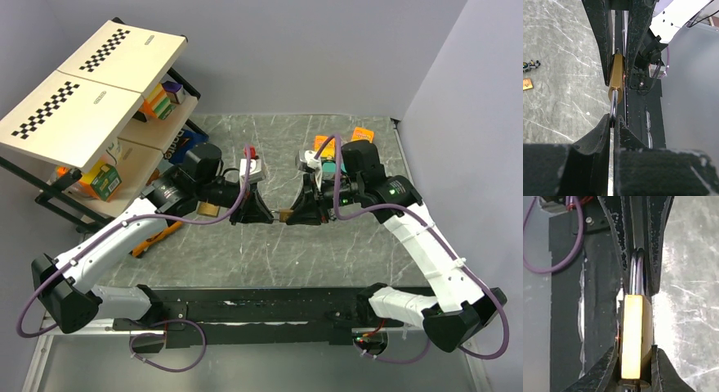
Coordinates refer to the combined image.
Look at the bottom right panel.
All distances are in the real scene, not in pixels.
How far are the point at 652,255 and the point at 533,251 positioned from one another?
0.470 metres

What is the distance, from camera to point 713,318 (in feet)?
1.430

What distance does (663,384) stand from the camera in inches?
3.83

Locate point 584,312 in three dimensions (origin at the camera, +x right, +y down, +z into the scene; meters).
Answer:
(-0.053, 0.028, 0.506)

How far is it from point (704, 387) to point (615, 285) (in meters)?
0.194

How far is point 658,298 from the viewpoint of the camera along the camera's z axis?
1.557ft

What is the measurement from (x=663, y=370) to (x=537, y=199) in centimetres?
56.7

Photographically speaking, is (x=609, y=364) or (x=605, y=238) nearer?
(x=609, y=364)

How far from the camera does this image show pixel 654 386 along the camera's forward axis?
99 millimetres

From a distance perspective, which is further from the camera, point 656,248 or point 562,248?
point 562,248

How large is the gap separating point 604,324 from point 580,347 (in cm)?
4.8

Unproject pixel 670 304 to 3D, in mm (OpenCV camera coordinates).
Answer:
(69, 15, 465)

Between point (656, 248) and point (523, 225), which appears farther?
point (523, 225)

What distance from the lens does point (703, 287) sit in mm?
456

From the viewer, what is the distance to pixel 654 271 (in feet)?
0.488

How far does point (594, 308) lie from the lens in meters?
0.503

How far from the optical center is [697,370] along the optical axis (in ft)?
1.377
